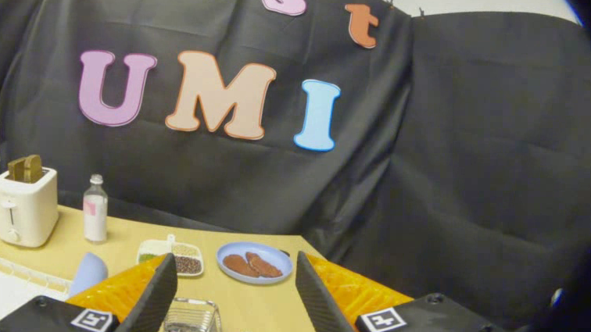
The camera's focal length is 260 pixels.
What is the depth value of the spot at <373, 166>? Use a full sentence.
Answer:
Seen from the camera, the spot at <373, 166> lies at a depth of 1.181 m.
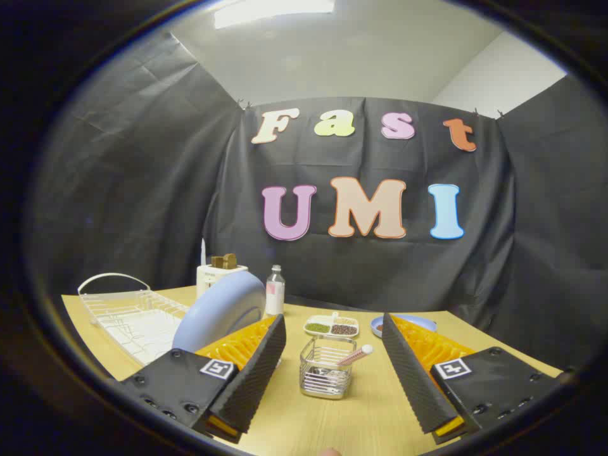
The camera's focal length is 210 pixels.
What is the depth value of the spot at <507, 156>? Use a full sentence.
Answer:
Seen from the camera, the spot at <507, 156> lies at a depth of 0.720 m.
